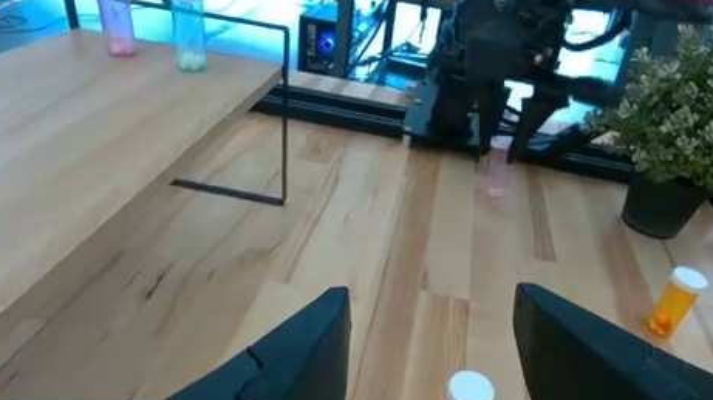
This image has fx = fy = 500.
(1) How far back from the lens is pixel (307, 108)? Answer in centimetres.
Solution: 71.7 cm
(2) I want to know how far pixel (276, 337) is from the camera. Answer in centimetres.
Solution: 7.9 cm
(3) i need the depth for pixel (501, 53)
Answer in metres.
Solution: 0.412 m
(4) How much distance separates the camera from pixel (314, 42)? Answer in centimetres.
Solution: 268.3 cm
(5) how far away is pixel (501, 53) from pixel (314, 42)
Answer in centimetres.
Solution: 240.1 cm
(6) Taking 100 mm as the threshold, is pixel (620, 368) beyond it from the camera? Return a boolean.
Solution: False
